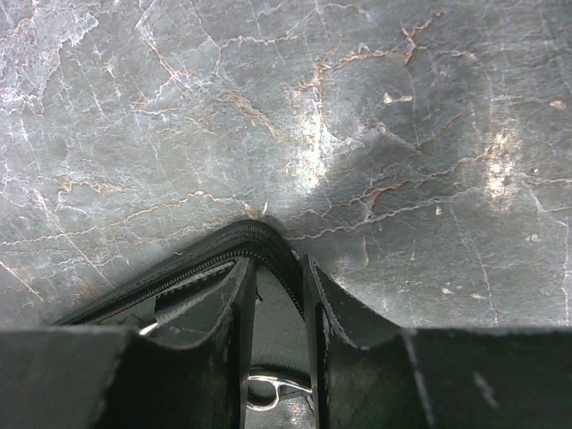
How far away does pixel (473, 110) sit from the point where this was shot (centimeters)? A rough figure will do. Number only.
11
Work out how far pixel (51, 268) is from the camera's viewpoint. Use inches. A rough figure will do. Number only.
9
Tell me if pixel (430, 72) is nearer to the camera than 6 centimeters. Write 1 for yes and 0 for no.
0
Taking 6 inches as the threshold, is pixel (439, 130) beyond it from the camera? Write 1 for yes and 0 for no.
0
